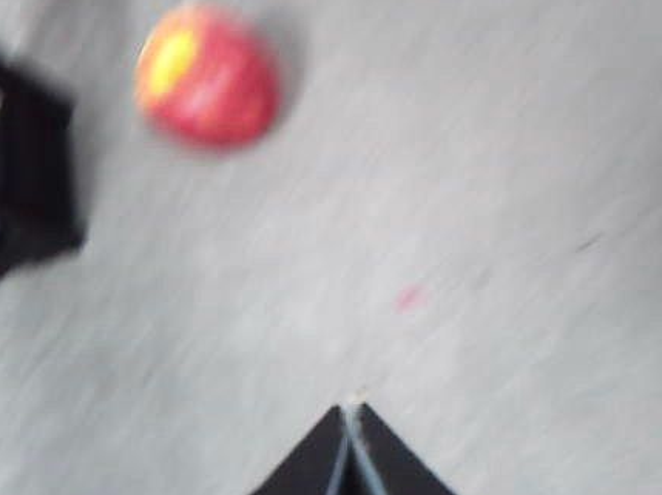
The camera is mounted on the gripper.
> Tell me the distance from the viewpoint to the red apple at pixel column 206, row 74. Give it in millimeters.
approximately 366 millimeters
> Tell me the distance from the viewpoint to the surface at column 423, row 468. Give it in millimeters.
approximately 101 millimeters
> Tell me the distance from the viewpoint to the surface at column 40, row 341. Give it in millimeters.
approximately 437 millimeters
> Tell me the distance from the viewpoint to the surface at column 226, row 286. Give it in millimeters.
approximately 392 millimeters
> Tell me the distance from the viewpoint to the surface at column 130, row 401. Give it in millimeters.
approximately 394 millimeters
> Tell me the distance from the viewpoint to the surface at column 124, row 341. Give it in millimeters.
approximately 410 millimeters
